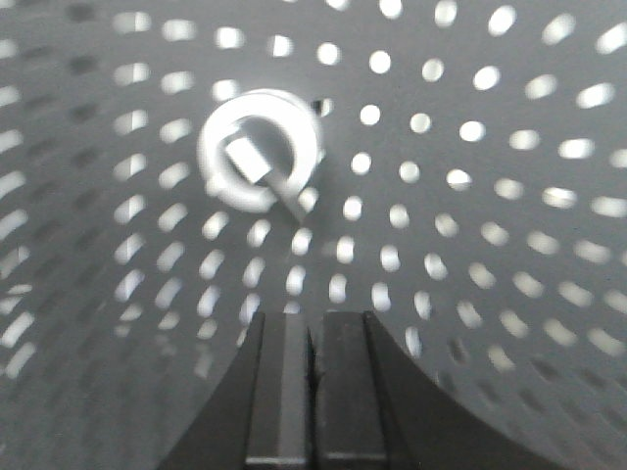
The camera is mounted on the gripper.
Prompt: So which is further, the spot at pixel <280, 416> or the spot at pixel <549, 123>?
a) the spot at pixel <549, 123>
b) the spot at pixel <280, 416>
Response: a

Prompt: Tell me the distance from the viewpoint to the spot at pixel <398, 138>.
a) 6 in
b) 4 in
c) 2 in
Response: a

Prompt: Depth ordering question: the spot at pixel <155, 387> in front of the spot at pixel <211, 427> relative to the camera?
a) No
b) Yes
Response: a

Prompt: depth from camera for the spot at pixel <482, 423>
a) 1 in
b) 6 in
c) 3 in
Response: c

Prompt: Give me the depth of the spot at pixel <257, 437>. No need to be exact.
Response: 3 in

